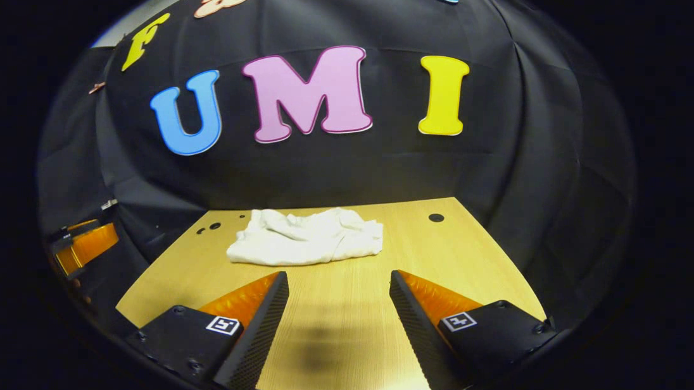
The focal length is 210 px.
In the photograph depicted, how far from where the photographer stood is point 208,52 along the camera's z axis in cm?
36.3

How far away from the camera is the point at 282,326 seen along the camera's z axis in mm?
319

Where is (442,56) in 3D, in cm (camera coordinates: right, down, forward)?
(31.6, -48.6, 44.0)

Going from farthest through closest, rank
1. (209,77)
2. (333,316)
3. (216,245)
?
(216,245) > (209,77) > (333,316)

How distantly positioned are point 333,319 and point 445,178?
656 mm

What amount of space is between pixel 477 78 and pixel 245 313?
82.4 cm

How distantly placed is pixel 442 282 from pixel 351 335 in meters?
0.248

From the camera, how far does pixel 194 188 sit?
26.99 inches

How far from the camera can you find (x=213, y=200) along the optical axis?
741 millimetres

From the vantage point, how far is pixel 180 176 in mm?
633

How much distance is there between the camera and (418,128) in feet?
1.949

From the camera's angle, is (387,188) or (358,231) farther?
(387,188)

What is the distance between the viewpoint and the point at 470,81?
483 mm

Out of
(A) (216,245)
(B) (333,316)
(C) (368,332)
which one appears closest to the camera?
(C) (368,332)

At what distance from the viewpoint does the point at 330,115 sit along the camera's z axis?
1.801 feet

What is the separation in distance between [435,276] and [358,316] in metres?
0.211

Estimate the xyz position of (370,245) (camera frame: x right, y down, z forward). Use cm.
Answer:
(6.8, 16.1, 55.1)

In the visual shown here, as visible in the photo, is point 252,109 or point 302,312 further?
point 252,109

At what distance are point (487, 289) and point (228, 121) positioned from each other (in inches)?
35.20

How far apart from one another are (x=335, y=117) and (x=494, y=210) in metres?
0.757

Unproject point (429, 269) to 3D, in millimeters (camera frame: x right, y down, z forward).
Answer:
(209, 212, 449)

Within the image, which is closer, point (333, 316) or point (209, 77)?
point (333, 316)

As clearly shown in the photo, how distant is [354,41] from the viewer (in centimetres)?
41.6
